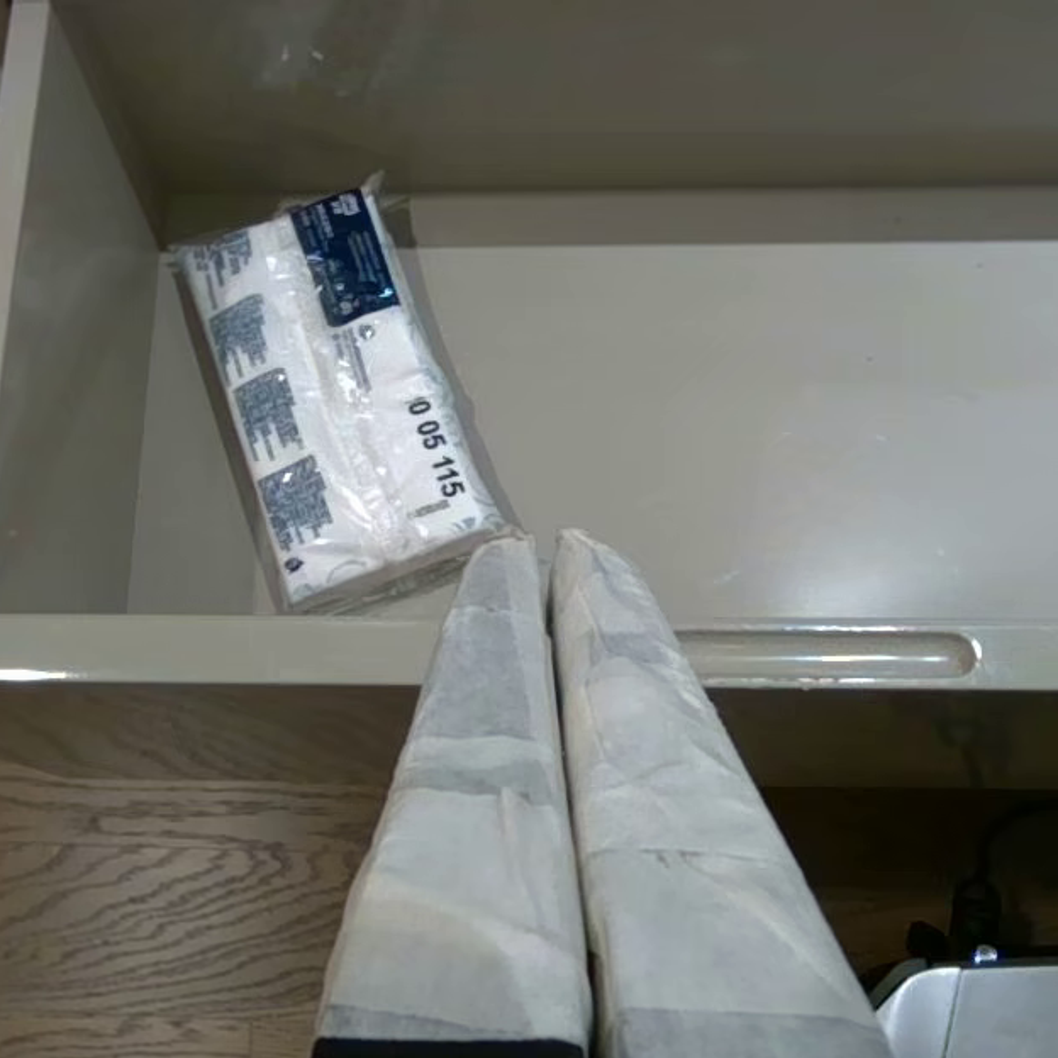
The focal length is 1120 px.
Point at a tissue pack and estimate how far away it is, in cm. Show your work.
Pixel: (343, 400)
Endpoints: (276, 217), (405, 594)
Span in pixels = sqrt((405 - 276)**2 + (594 - 217)**2) = 398 px
Real span ~ 19.5 cm
Distance from the camera = focal length * real span / span in pixels = 1120 * 19.5 / 398 = 54.9 cm
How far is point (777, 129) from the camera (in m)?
0.520
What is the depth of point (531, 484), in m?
0.532
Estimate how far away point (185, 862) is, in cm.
88.2
